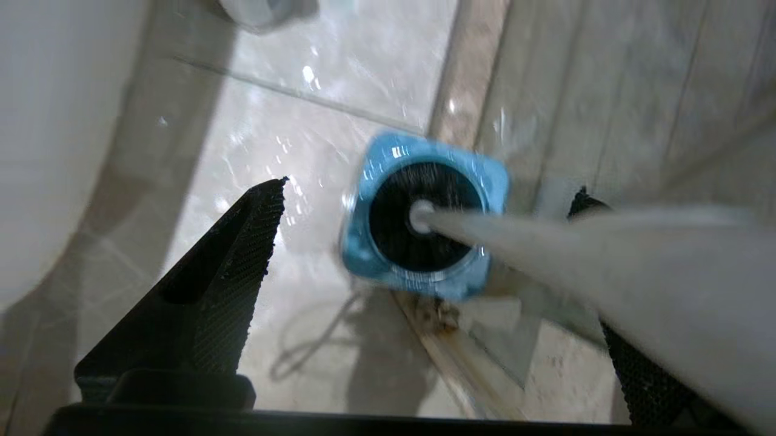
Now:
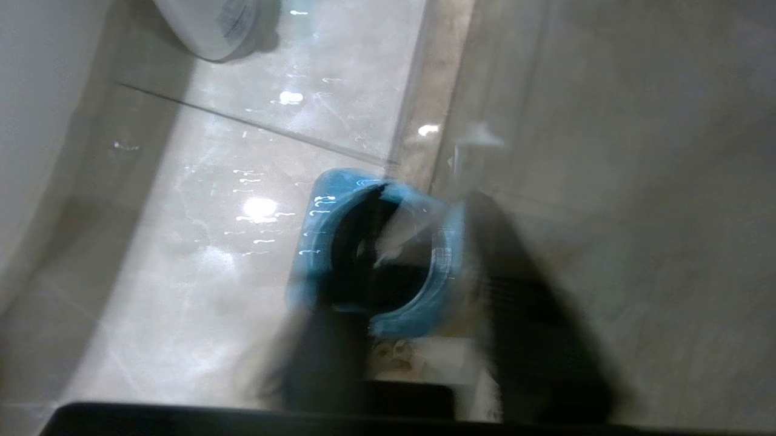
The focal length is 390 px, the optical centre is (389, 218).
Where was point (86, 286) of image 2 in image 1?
[143, 252]
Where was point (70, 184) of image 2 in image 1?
[125, 154]
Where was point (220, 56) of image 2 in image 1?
[261, 22]
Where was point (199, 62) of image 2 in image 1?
[240, 30]
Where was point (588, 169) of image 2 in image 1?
[631, 136]
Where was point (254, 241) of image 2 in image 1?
[298, 208]
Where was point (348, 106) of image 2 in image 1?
[388, 74]
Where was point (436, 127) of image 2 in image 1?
[479, 93]
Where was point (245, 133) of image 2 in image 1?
[287, 103]
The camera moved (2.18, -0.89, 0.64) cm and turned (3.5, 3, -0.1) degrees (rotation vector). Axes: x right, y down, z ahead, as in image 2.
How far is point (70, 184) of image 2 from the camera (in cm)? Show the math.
Match in image 1: (125, 154)
Lens distortion: small
Without the rotation = (125, 154) rotated by (-3.5, -3, 0.1) degrees = (97, 176)
Disparity in x = 97 - 70 = 27 px
Pixels from centre = 97 - 389 = -292 px
Depth = (focal length × move right - pixels from centre × move ahead) / disparity = (390 × 2.18 - (-292) × 0.64) / 27 = (850.2 - (-186.88)) / 27 = 1037.08 / 27 = 38.4 cm
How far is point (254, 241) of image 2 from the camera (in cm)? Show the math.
Match in image 1: (298, 208)
Lens distortion: small
Without the rotation = (298, 208) rotated by (-3.5, -3, 0.1) degrees = (276, 232)
Disparity in x = 276 - 254 = 22 px
Pixels from centre = 276 - 389 = -113 px
Depth = (focal length × move right - pixels from centre × move ahead) / disparity = (390 × 2.18 - (-113) × 0.64) / 22 = (850.2 - (-72.32)) / 22 = 922.52 / 22 = 41.9 cm
